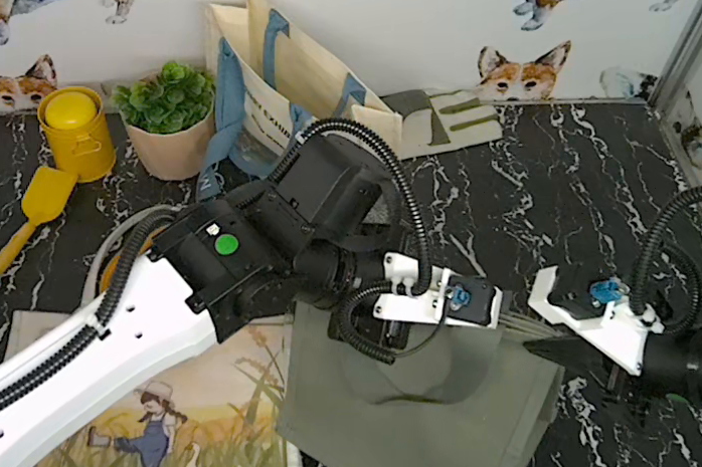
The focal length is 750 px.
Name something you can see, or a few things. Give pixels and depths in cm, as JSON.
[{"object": "green succulent plant", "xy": [177, 97], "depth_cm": 105.0}, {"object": "pink flower pot", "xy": [175, 156], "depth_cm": 109.1}]
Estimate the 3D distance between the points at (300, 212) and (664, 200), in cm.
82.5
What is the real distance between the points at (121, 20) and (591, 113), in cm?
77.5
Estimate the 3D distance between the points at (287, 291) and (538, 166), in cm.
76.8
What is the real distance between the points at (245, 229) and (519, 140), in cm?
81.1
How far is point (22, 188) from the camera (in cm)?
113.3
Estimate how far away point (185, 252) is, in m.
0.489
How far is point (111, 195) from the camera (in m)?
1.133
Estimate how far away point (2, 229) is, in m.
1.096
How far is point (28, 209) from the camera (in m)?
1.107
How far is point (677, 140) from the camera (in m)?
1.263
